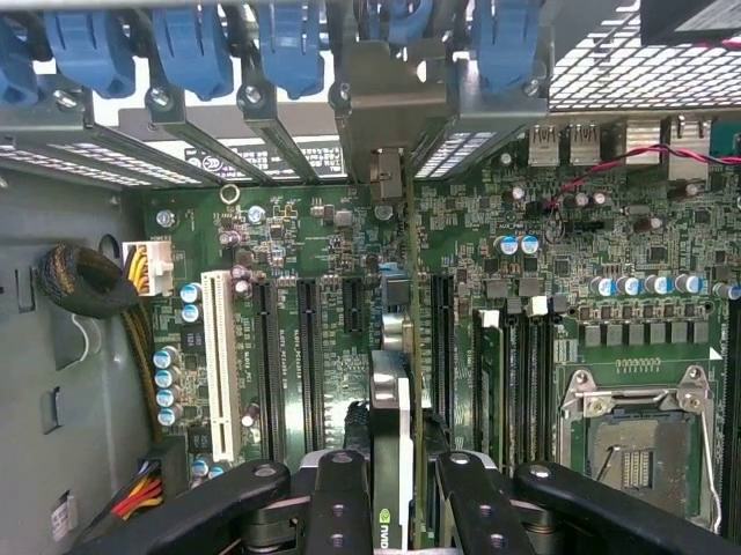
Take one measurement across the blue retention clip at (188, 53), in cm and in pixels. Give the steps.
Actual size ≈ 1.3 cm
Edge pixels: (161, 60), (226, 44)
Size in pixels = √((226 − 161)² + (60 − 44)²) = 67 px
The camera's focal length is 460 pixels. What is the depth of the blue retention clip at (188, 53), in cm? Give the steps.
Depth = focal length × actual size / size in pixels = 460 × 1.3 / 67 = 8.9 cm
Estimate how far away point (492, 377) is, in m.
0.215
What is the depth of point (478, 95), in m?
0.100
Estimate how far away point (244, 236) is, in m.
0.210
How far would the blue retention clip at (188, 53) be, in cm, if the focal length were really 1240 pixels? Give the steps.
Depth = focal length × actual size / size in pixels = 1240 × 1.3 / 67 = 24.1 cm
